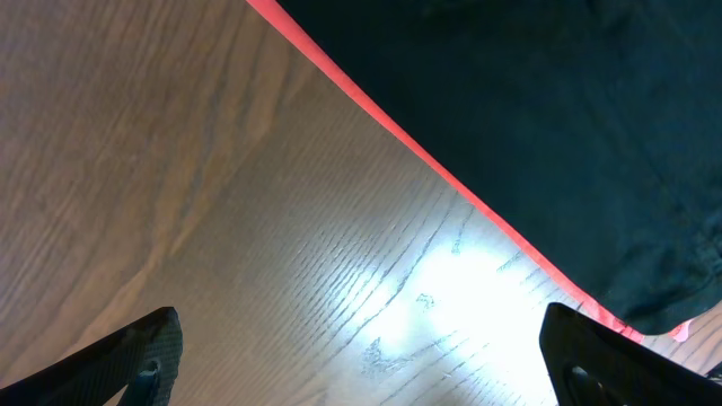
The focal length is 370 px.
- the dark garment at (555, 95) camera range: 26.1 centimeters.
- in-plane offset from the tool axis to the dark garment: 14.1 centimeters right, 3.2 centimeters up.
